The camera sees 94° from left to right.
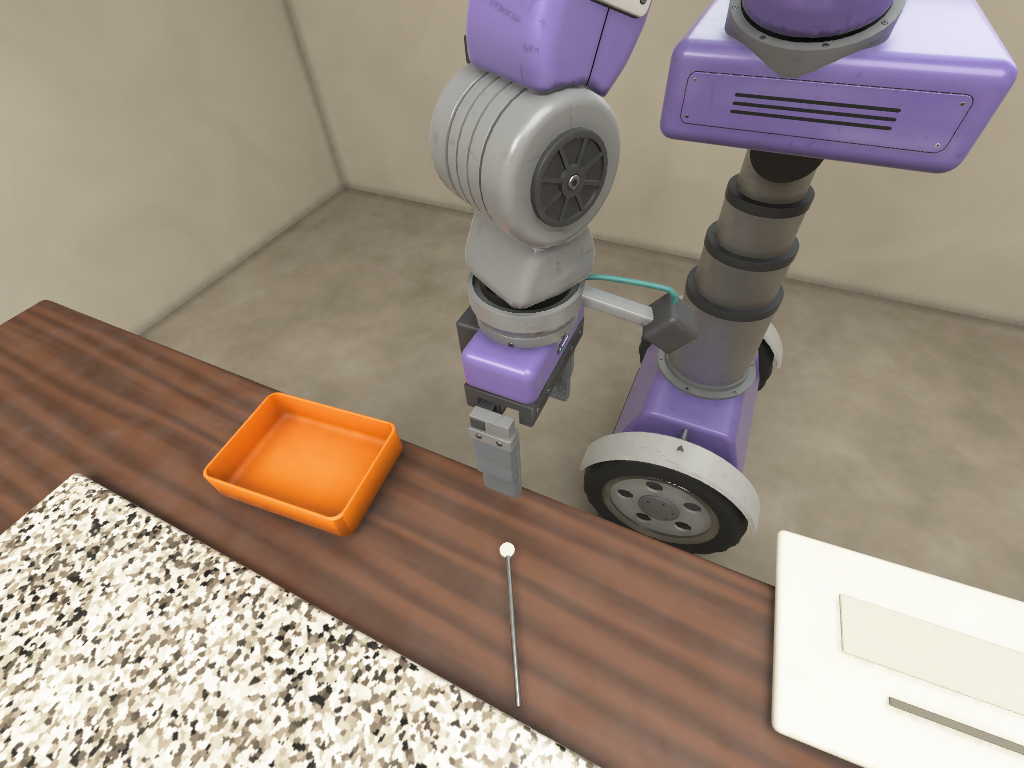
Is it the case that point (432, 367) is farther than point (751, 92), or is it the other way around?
point (432, 367)

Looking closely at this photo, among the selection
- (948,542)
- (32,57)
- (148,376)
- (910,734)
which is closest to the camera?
(910,734)

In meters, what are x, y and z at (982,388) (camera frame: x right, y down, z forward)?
(1.372, 0.013, 1.395)

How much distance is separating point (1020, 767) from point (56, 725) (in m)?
0.59

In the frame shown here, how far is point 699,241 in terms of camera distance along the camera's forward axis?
1.82 metres

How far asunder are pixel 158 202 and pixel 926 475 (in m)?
2.48

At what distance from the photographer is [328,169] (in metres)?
2.29

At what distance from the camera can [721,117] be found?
0.52 m

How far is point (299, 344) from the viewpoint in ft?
5.43

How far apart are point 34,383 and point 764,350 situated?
1.31 m

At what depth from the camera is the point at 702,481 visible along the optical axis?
85.6 cm

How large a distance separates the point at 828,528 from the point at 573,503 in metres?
0.60

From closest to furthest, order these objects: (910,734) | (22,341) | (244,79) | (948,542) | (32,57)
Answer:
1. (910,734)
2. (22,341)
3. (948,542)
4. (32,57)
5. (244,79)

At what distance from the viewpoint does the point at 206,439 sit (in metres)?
0.47

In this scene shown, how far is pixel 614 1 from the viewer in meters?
0.18

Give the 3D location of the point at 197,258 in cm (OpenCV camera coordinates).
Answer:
(-121.0, -48.3, 184.0)

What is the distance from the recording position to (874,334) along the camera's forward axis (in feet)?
5.12

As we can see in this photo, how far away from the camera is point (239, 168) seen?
1.89 metres

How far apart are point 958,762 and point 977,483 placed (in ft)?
4.24

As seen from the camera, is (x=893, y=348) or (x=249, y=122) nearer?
(x=893, y=348)

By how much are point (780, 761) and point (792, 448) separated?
1164 millimetres

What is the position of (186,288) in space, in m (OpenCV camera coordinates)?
(-1.249, -0.366, 1.835)

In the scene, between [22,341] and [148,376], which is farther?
[22,341]
